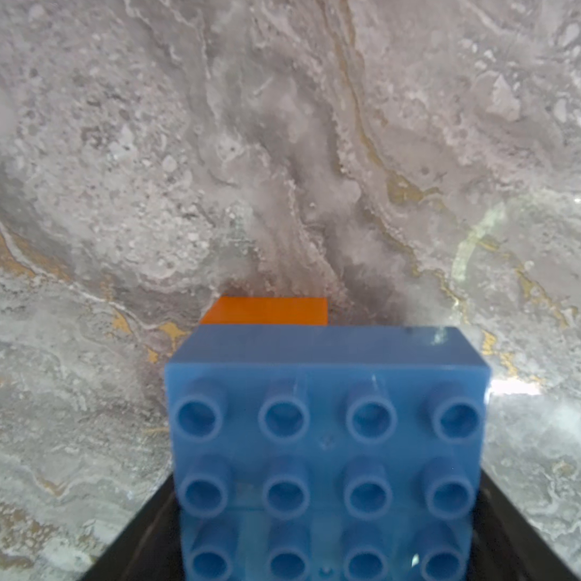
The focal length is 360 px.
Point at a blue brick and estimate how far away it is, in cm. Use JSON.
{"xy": [329, 423], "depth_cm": 7.1}
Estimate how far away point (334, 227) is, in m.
0.10
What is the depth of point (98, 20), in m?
0.09
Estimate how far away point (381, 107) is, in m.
0.10
